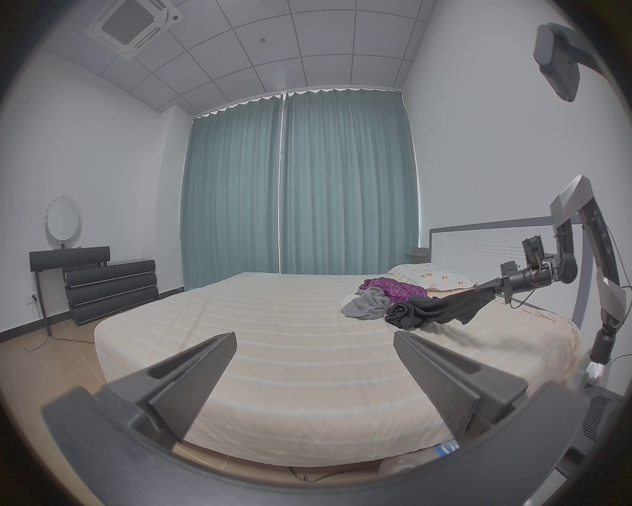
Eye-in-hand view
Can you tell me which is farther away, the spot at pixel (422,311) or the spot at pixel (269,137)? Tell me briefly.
The spot at pixel (269,137), I'd say.
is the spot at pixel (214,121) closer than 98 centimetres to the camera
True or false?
false
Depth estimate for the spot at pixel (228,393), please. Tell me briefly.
Somewhere near 28.8 centimetres.
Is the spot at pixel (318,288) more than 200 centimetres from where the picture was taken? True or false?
false
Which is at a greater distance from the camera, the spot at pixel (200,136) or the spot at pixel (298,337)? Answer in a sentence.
My answer is the spot at pixel (200,136).
